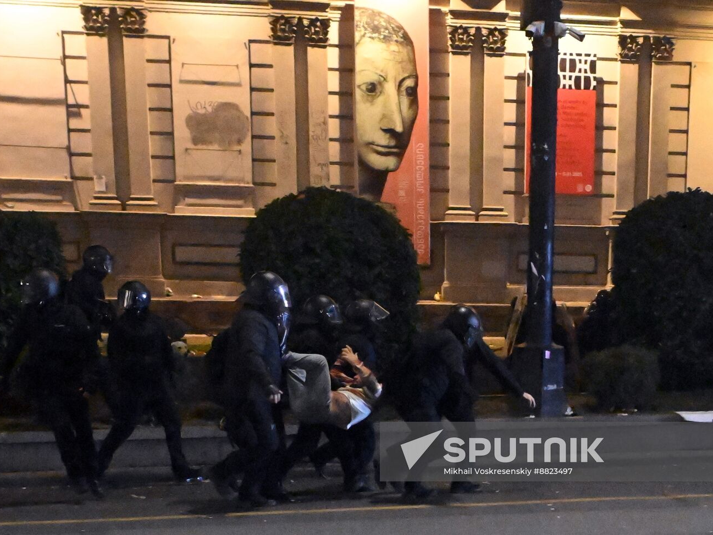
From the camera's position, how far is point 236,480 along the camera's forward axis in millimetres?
5439

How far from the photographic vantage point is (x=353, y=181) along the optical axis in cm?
1245

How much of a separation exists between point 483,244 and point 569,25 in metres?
4.49

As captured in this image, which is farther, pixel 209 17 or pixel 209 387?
pixel 209 17

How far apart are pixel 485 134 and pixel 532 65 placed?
5.42 metres

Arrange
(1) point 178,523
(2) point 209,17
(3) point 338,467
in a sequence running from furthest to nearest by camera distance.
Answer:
1. (2) point 209,17
2. (3) point 338,467
3. (1) point 178,523

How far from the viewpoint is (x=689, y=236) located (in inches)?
309

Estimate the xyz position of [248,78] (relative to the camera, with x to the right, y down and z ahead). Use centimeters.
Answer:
(-194, -338, 1205)

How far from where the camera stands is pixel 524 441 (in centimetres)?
669

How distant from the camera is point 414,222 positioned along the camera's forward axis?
1216 centimetres

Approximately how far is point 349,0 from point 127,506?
9709mm

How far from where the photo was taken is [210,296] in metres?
11.9

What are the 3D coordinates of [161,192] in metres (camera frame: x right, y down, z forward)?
(-3.46, -1.34, 11.98)

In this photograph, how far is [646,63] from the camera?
13.1 metres

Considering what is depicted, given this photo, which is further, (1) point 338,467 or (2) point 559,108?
(2) point 559,108

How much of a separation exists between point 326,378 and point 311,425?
526 mm

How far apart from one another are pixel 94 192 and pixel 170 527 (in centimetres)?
826

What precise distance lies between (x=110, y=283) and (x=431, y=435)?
7944 millimetres

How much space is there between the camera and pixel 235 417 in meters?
5.02

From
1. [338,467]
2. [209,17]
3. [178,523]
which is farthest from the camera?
[209,17]

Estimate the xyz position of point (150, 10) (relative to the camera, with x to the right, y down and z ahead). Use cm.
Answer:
(-358, -448, 1173)

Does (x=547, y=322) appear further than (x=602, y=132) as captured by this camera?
No

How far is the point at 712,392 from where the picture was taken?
806 centimetres
